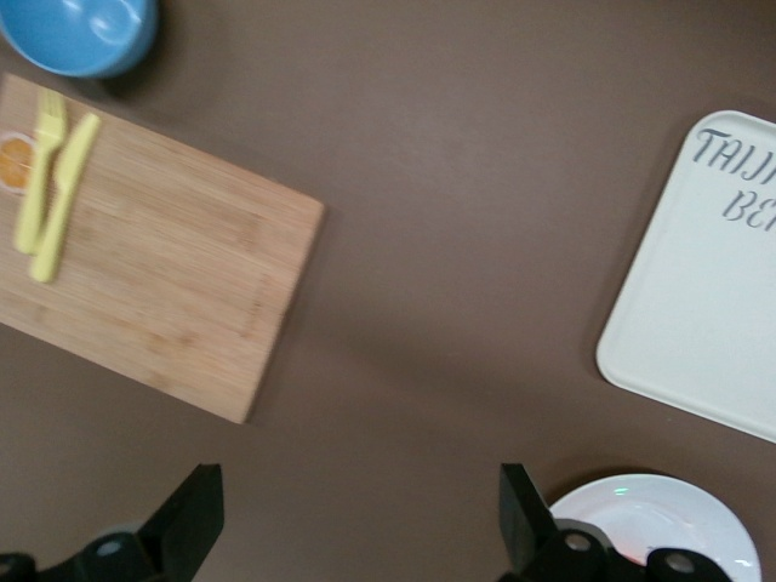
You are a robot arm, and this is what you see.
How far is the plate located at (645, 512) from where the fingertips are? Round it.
17 inches

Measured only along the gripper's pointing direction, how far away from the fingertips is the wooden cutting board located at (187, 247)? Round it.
12 inches

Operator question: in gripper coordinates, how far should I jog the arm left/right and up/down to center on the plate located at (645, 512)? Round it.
10 inches to the right, then 7 inches down

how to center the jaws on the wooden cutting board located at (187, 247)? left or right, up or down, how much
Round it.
7 inches to the left, then 3 inches up

